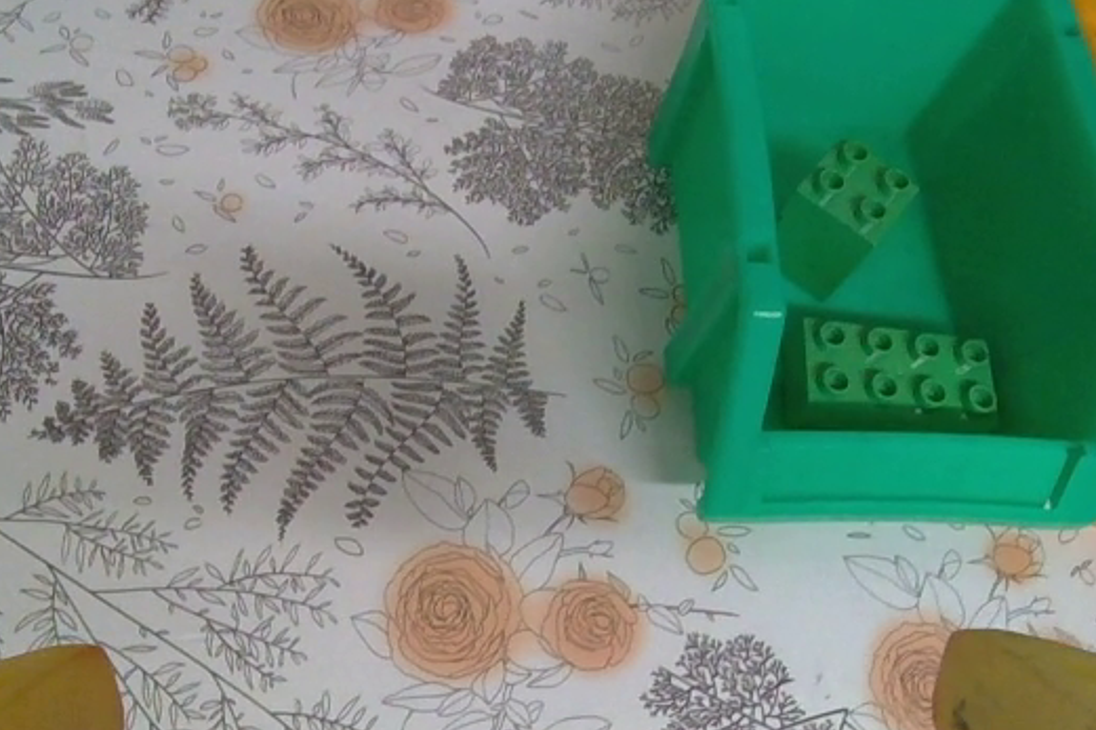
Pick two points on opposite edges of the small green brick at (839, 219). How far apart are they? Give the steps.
True size ≈ 3.0 cm
Edge pixels: (801, 186), (871, 247)
Size in the image = √((871 − 801)² + (247 − 186)²) = 93 px
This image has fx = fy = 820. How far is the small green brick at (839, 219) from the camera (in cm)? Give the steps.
Distance from the camera = focal length × true size ÷ size in the image = 820 × 3.0 ÷ 93 = 26.5 cm
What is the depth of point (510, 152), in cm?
31.0
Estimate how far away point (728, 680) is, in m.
0.242
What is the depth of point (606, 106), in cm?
32.4
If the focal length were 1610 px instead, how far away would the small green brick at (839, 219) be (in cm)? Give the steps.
Distance from the camera = focal length × true size ÷ size in the image = 1610 × 3.0 ÷ 93 = 51.9 cm
